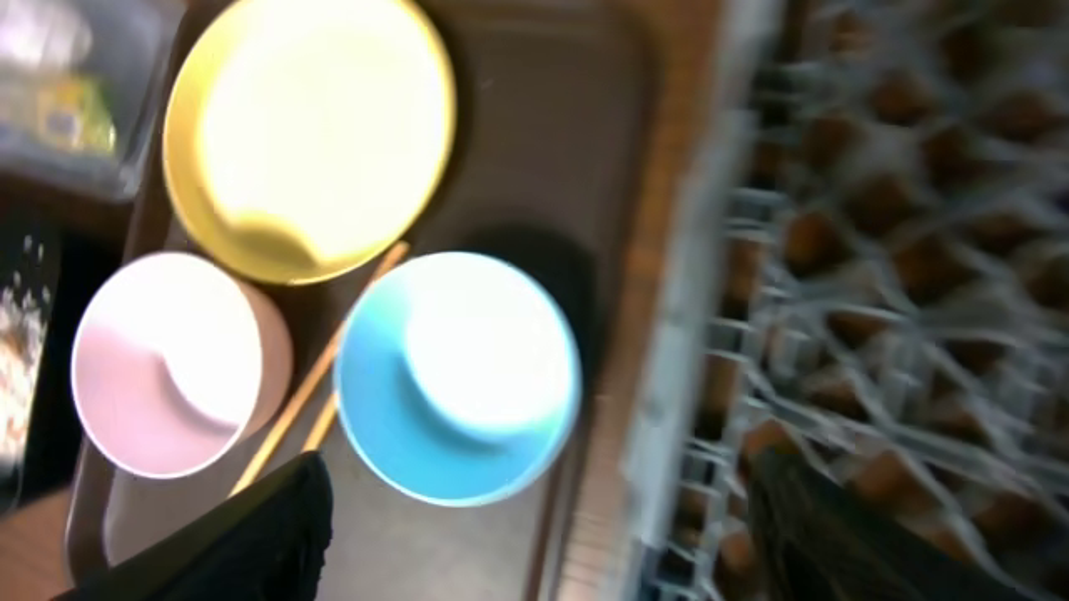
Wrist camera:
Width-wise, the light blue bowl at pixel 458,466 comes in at 11.8 centimetres.
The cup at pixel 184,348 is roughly 12.4 centimetres across.
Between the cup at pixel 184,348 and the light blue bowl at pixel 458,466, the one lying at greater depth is the cup.
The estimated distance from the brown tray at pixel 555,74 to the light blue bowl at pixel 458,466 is 22.0 centimetres.
